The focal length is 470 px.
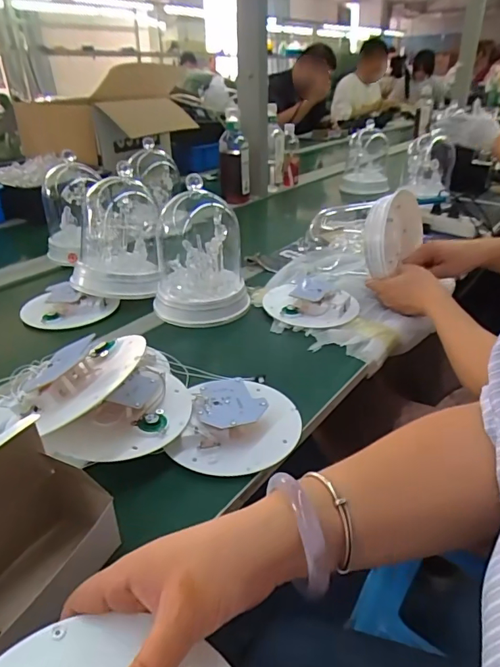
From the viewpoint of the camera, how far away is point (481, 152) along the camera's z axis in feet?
4.284

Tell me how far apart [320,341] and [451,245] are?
260 mm

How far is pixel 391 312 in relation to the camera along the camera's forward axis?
70.8 cm

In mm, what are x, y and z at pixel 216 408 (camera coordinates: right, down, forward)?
(-34, 77, 483)

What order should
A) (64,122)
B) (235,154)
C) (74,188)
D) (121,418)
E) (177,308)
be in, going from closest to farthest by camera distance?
(121,418)
(177,308)
(74,188)
(235,154)
(64,122)

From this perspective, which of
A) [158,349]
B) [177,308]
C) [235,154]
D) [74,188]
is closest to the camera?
[158,349]

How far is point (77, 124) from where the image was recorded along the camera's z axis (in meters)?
1.357

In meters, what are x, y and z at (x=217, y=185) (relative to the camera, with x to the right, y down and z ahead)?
(-0.108, -0.491, 1.545)

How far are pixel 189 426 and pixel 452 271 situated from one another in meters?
0.481

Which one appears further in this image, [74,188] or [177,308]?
[74,188]

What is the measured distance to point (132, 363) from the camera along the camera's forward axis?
1.409 ft

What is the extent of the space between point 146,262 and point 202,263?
0.145 meters

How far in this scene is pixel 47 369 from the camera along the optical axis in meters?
0.448

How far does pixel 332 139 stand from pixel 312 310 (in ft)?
5.508

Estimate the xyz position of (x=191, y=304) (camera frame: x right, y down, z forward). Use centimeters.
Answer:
(-8.5, -4.2, 68.4)

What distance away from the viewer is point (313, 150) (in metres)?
2.027

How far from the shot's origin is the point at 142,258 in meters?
0.787

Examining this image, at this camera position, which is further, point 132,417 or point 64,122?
point 64,122

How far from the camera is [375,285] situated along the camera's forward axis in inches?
27.83

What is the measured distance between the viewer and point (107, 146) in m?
1.310

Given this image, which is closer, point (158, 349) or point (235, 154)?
point (158, 349)

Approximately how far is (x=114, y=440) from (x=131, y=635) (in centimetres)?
20.8

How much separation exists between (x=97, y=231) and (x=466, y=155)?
1069 mm
